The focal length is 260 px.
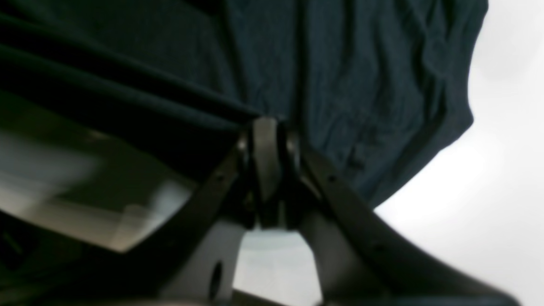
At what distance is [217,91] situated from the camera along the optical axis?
19.7 cm

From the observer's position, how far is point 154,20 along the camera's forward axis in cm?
20.6

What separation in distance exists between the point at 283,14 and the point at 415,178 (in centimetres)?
17.4

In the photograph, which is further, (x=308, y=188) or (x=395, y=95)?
(x=395, y=95)

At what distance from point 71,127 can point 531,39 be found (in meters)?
0.425

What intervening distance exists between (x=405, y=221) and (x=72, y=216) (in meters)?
0.240

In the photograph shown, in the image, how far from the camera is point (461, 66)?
234 millimetres

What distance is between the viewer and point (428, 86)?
223mm

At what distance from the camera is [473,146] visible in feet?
0.716

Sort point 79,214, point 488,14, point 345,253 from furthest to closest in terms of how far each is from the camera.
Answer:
point 488,14
point 79,214
point 345,253

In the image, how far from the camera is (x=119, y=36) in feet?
0.669

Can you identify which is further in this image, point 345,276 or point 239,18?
point 239,18

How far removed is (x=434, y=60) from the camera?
231 millimetres

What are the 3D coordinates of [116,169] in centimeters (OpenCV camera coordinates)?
(-11.0, 1.2, 18.6)

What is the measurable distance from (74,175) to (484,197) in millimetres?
318

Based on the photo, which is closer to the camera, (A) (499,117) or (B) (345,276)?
(B) (345,276)

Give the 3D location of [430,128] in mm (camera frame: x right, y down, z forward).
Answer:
(135, -21, 216)

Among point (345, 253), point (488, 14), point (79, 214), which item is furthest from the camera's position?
point (488, 14)

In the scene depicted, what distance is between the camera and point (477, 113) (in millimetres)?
226

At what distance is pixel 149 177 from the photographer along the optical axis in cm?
18.8

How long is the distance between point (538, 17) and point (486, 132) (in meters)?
0.161

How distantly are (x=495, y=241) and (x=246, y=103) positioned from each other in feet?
0.755

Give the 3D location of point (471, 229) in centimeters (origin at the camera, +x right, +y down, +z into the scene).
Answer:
(16.2, 6.2, 20.3)
